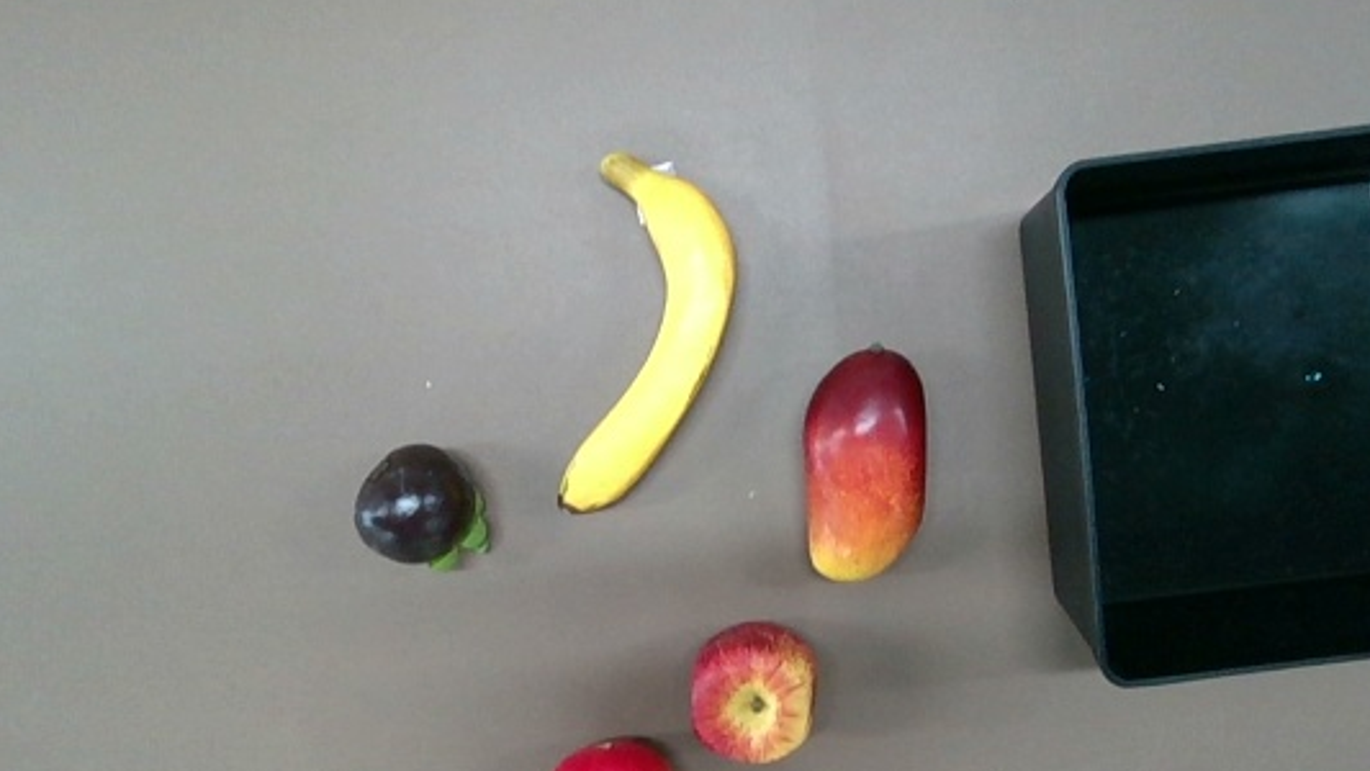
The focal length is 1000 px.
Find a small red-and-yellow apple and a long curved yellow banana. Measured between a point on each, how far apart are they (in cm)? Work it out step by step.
Small red-and-yellow apple: pixel (756, 664), depth ~ 50.4 cm
Long curved yellow banana: pixel (682, 219), depth ~ 51.3 cm
Difference in the image plane ~ 23.0 cm
Depth difference = 51.3 - 50.4 = 0.9 cm
Straight-line distance = sqrt(difference in the image plane**2 + depth difference**2) = sqrt(23.0**2 + 0.9**2) = 23.0 cm
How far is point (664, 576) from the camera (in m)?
0.560
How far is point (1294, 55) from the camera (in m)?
0.527
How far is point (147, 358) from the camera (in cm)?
55.4
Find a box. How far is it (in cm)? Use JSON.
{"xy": [1289, 327], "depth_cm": 53.7}
